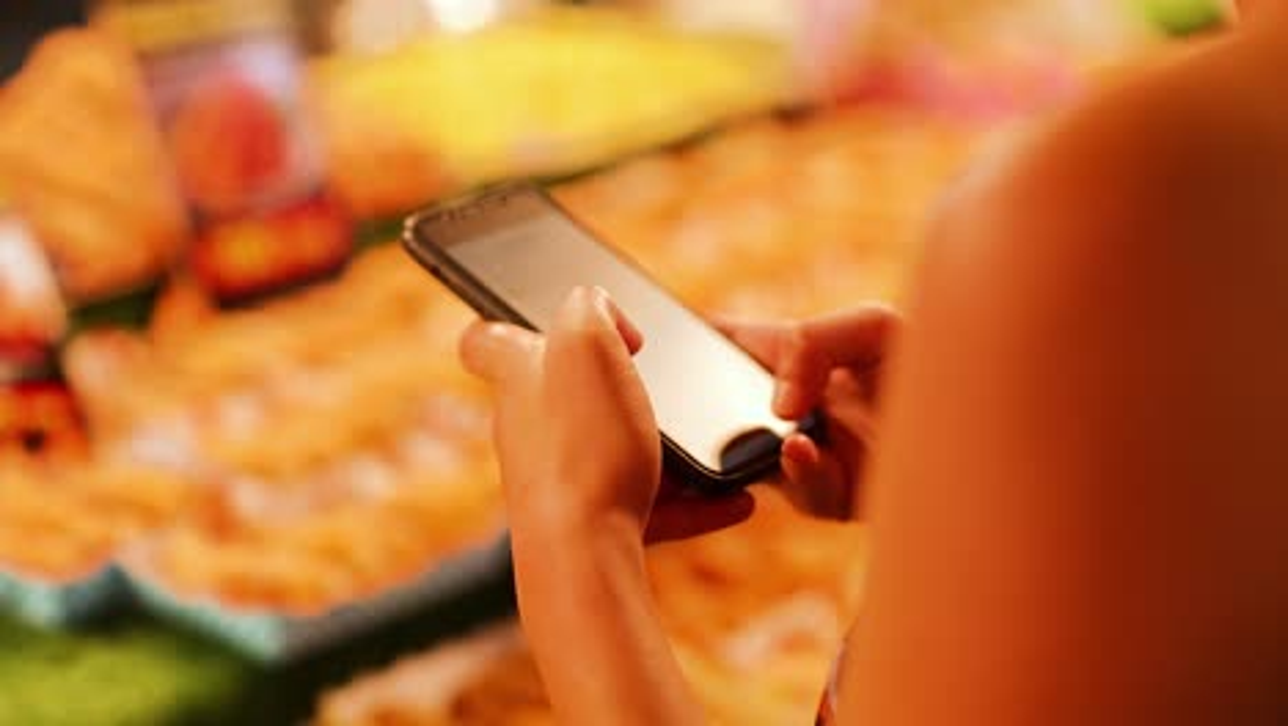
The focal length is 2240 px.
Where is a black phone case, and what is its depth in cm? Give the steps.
Position in the image: (507, 312)
Opposite edges: (408, 218), (760, 477)
Apparent size = √((760 − 408)² + (477 − 218)²) = 437 px
True size ≈ 13.0 cm
Depth = focal length × true size ÷ apparent size = 2240 × 13.0 ÷ 437 = 66.6 cm
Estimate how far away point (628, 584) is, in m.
0.55
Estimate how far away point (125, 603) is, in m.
0.88
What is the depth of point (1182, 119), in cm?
43.4
